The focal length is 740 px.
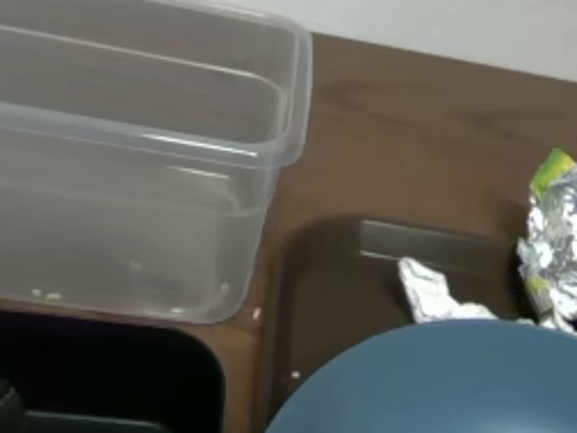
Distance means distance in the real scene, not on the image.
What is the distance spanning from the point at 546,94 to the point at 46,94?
15.61 inches

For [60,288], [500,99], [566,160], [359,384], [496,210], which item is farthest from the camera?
[500,99]

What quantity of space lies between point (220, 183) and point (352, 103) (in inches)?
10.40

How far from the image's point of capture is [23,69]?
1.262 feet

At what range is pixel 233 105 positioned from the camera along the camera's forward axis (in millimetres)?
388

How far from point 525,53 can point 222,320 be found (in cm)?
40.5

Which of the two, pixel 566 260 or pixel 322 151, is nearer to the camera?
pixel 566 260

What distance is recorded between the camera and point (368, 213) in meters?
0.420

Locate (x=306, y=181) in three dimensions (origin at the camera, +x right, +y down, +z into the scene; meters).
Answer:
(0.012, -0.021, 0.438)

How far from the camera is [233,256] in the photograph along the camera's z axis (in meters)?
0.308

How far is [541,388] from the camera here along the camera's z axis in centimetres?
28.9

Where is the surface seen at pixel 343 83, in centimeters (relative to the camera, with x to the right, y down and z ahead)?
(4.2, -10.0, 54.7)

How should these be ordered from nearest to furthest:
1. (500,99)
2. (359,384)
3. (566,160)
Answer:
(359,384) < (566,160) < (500,99)

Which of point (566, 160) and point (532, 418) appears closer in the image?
point (532, 418)

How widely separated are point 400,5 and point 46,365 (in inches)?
16.74

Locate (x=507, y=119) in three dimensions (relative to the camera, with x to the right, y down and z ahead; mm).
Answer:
(167, -74, 548)

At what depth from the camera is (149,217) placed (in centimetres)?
29.3

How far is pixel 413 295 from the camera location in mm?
343

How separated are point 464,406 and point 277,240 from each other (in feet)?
0.455

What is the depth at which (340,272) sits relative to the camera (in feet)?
1.228

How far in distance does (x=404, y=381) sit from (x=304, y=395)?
47 millimetres

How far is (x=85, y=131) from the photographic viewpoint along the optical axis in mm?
263

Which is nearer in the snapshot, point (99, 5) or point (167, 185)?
point (167, 185)
